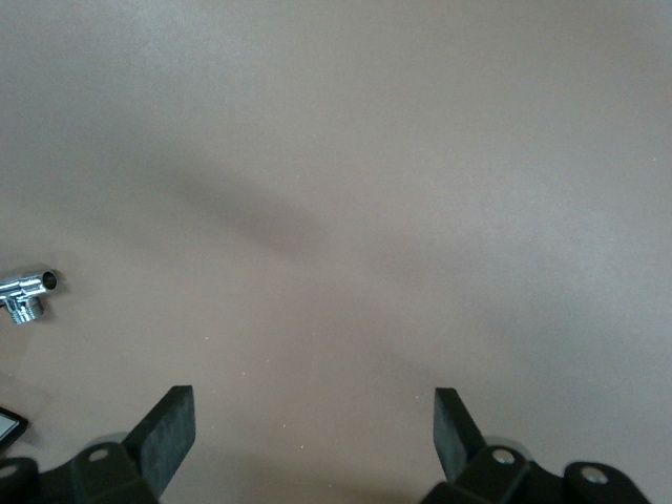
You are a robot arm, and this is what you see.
Operator: Going 0.06m along the direction the fingers point: short of the small chrome fitting still?
Robot: Yep.
Operator: Robot, how far up or down in your own frame do you need to shift to line up with the small chrome fitting? [meters]
Robot: Up 0.024m.
Operator: Measure the sideways offset of the small chrome fitting from the jaws. [meters]
Robot: Left 0.231m.
